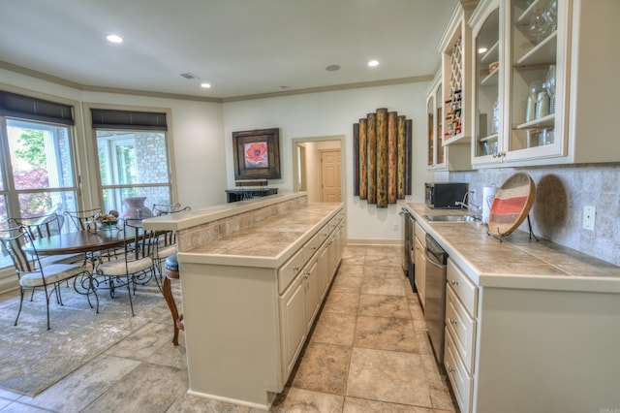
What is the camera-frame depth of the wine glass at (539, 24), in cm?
149.0
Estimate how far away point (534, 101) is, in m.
1.55
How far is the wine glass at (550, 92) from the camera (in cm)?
138.3
